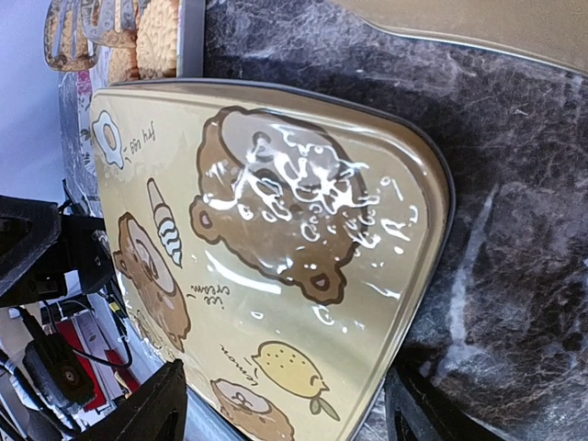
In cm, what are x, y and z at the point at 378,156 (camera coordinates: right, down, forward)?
(2.0, -1.4, 6.4)

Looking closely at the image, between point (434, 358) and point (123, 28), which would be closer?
point (434, 358)

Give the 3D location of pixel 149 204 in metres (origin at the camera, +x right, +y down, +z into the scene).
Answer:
(-0.060, -0.007, 0.130)

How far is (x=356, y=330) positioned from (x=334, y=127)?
2.13 inches

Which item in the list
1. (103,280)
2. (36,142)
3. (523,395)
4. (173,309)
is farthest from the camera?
(36,142)

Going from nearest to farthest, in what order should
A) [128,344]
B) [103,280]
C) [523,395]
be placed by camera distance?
[523,395] → [103,280] → [128,344]

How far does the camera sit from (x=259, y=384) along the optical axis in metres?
0.12

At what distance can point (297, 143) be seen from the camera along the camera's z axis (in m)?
0.07

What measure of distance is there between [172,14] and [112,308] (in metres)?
0.41

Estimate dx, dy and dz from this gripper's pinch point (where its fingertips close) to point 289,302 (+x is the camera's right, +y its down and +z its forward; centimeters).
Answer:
(0.1, -2.7, 0.1)

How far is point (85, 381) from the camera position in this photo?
0.516ft

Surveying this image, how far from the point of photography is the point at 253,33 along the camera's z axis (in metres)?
0.10

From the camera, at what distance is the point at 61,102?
409mm

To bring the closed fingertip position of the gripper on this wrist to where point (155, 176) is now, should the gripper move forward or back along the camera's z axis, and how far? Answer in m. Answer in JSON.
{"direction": "forward", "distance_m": 0.026}

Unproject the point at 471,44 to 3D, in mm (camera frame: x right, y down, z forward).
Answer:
(43, -40, 56)

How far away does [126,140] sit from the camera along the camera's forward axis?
12.8 cm

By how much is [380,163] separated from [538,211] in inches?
1.56

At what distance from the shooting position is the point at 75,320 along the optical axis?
0.64 m

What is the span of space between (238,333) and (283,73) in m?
0.10

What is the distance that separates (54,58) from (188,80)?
0.431 feet

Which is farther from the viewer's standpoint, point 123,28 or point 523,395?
point 123,28

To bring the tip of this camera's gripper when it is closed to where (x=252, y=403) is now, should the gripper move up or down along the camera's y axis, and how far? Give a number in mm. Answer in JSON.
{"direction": "down", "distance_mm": 37}

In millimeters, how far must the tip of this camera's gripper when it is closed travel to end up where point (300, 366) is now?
10

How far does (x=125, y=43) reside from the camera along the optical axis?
13.6 cm

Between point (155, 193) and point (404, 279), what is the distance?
0.332 ft

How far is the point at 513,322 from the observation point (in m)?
0.06

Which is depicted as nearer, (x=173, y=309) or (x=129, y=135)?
(x=129, y=135)
